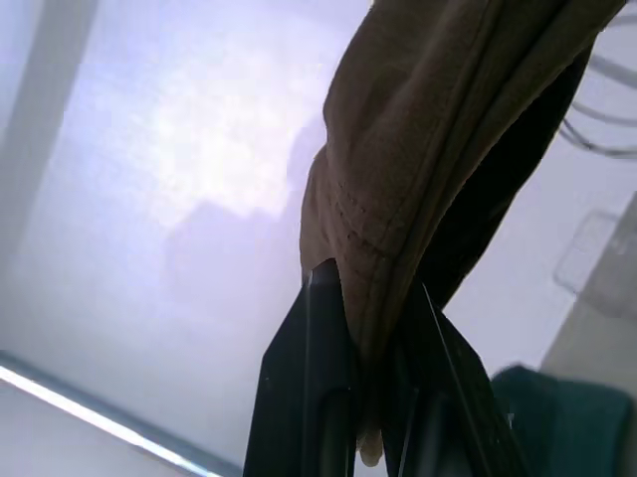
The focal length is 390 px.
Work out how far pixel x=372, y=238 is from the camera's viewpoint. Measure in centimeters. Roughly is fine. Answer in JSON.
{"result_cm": 7}

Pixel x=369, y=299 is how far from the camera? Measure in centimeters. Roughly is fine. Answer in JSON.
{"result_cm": 7}

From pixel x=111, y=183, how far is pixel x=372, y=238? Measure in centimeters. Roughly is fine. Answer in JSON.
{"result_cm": 81}

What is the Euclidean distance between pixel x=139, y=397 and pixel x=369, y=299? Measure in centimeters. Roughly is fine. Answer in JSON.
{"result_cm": 88}

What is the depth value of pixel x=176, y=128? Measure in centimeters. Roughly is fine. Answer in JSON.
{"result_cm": 73}

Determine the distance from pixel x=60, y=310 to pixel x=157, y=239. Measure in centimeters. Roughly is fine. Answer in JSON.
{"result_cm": 27}

